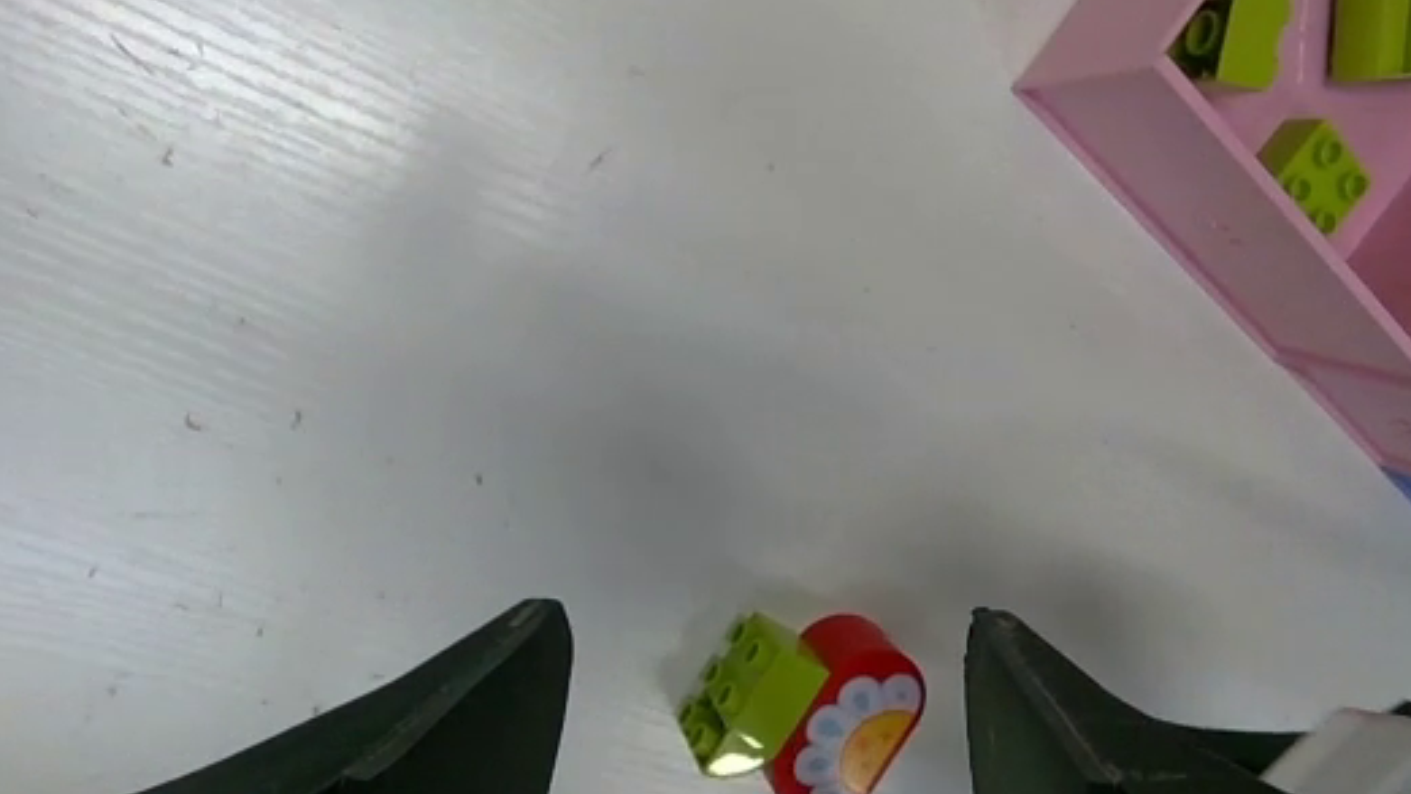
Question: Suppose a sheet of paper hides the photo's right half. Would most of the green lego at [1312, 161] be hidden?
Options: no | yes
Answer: yes

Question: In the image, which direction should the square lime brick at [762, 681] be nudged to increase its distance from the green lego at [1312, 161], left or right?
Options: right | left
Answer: left

